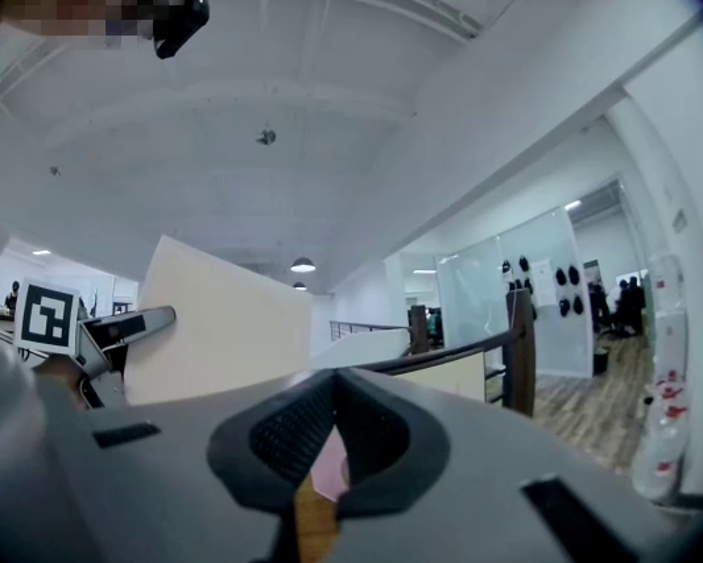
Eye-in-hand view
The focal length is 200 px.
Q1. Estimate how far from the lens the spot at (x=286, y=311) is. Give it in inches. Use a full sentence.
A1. Looking through the camera, the spot at (x=286, y=311) is about 13.3 inches away.

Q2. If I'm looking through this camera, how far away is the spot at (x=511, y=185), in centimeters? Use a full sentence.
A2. The distance from the camera to the spot at (x=511, y=185) is 250.6 centimeters.

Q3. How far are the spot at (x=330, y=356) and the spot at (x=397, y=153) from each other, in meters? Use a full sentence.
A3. The estimated distance from the spot at (x=397, y=153) to the spot at (x=330, y=356) is 2.888 meters.

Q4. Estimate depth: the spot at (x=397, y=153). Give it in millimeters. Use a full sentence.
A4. Relative to the camera, the spot at (x=397, y=153) sits at a depth of 2534 millimeters.

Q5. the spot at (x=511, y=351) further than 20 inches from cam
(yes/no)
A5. yes

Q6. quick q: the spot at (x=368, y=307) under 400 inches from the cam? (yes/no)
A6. yes

